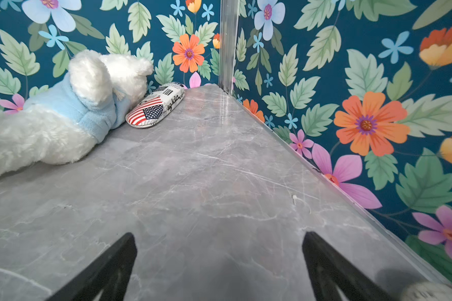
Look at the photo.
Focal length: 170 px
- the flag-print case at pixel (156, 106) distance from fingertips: 29.5 centimeters
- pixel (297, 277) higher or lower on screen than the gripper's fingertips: Lower
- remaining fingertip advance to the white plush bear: 13.3 centimeters
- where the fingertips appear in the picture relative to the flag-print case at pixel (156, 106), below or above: Below
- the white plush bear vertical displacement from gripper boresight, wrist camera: Up 1.1 centimeters
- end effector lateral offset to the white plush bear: Left 21.4 centimeters
